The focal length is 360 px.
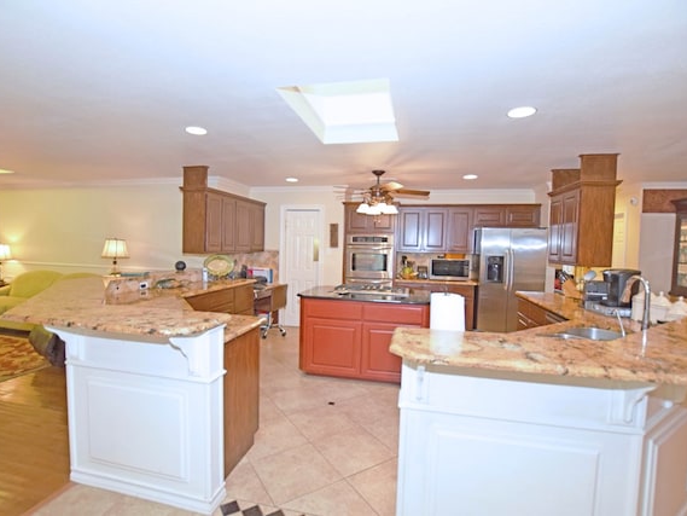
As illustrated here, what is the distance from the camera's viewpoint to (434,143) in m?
3.14

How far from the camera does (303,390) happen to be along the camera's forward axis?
3.47 m

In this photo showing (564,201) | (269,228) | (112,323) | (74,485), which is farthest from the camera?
(269,228)

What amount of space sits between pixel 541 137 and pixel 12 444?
4416mm

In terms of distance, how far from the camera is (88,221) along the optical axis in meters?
5.70

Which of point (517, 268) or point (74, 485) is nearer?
point (74, 485)

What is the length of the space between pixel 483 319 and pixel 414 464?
176 inches

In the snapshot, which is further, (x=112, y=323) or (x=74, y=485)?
(x=74, y=485)

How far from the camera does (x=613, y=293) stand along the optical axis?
10.3 ft

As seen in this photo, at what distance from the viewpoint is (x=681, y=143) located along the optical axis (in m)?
3.04

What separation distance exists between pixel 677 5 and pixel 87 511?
338 centimetres

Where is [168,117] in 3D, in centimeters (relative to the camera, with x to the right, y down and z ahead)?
(-125, -100, 256)

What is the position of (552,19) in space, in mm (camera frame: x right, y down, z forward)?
(799, -912, 1420)

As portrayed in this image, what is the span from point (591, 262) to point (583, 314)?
567 mm

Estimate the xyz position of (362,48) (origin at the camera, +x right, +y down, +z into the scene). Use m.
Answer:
(0.08, -0.93, 1.63)

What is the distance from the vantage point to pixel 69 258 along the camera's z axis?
5.86 meters

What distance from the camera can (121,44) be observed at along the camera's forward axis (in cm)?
160

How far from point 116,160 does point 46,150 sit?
611 millimetres

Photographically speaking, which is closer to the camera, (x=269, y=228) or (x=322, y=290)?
(x=322, y=290)

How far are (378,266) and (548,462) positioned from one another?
4.45 meters

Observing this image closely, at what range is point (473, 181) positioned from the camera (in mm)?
5062

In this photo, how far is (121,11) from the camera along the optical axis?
1372 mm

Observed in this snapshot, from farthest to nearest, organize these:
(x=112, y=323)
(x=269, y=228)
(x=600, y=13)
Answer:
(x=269, y=228)
(x=112, y=323)
(x=600, y=13)
